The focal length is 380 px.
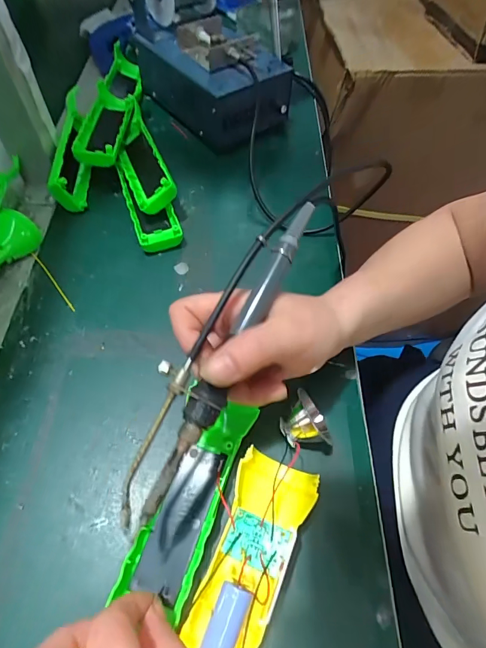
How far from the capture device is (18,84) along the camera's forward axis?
1.139 feet

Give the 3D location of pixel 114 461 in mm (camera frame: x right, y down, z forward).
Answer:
(-92, 98, 275)

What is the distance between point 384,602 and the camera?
9.43 inches

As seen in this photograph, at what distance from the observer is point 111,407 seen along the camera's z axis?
29.8 cm

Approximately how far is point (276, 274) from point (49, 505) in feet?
0.713

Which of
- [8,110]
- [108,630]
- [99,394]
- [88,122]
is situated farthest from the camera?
[88,122]

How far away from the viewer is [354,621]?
234mm

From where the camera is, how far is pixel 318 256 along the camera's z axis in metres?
0.388

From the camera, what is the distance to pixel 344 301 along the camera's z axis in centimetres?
26.6

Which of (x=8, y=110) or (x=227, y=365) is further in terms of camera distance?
(x=8, y=110)

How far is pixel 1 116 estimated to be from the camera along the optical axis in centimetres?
36.5

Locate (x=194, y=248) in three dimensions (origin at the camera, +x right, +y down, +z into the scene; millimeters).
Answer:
(-49, -77, 388)

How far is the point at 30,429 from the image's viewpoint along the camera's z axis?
288 mm

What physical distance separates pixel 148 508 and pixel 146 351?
144mm

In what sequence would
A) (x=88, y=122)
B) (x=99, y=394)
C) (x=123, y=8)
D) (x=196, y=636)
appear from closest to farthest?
(x=196, y=636), (x=99, y=394), (x=88, y=122), (x=123, y=8)

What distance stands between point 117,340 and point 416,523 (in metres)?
0.286

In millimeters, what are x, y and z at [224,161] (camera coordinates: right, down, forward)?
(-24, -210, 493)

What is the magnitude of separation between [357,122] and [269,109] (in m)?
0.187

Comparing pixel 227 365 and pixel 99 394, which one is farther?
pixel 99 394

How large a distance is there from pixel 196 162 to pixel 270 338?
362 mm

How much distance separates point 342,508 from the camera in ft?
0.871

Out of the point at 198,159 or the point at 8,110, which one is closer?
the point at 8,110

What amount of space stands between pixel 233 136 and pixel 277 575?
46.6 centimetres
